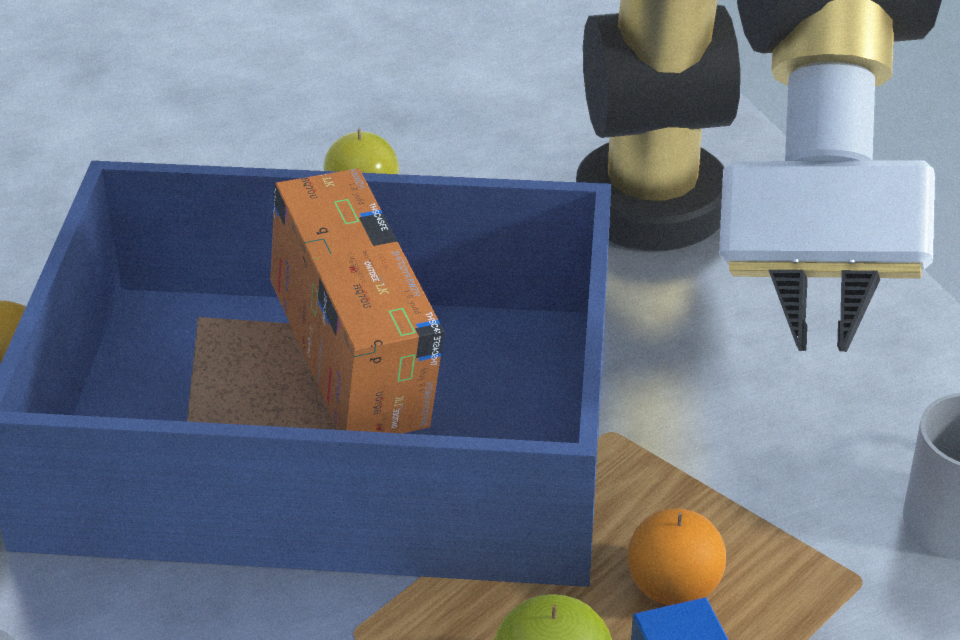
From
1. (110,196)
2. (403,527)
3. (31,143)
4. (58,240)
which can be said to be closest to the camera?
(403,527)

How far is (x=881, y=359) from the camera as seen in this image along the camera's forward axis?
141.9 cm

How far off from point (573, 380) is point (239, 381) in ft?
0.907

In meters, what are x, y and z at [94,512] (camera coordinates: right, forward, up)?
(-0.258, 1.234, -0.129)

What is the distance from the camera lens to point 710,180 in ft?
5.072

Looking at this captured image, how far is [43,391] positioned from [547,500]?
371mm

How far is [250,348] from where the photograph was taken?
1.269m

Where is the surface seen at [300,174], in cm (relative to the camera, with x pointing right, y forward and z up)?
(-13.7, 140.6, 11.1)

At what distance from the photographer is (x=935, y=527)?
1248 millimetres

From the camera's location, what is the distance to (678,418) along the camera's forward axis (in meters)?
1.368

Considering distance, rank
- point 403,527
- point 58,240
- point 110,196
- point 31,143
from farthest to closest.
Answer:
1. point 31,143
2. point 110,196
3. point 58,240
4. point 403,527

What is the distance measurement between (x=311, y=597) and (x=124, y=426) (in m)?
0.171

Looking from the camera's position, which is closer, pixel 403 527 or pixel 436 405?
pixel 403 527

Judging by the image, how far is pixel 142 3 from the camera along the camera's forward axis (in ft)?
6.084

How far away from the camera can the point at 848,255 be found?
1129 mm

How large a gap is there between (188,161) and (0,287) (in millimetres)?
222

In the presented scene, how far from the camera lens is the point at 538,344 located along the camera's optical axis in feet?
4.691

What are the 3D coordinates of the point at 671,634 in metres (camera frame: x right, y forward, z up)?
(0.118, 1.140, -0.194)

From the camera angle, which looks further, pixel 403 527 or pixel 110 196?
pixel 110 196

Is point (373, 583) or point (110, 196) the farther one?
point (110, 196)

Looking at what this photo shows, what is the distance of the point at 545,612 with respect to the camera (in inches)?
44.38

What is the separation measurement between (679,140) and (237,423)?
0.470 metres

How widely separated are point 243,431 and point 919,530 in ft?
1.525
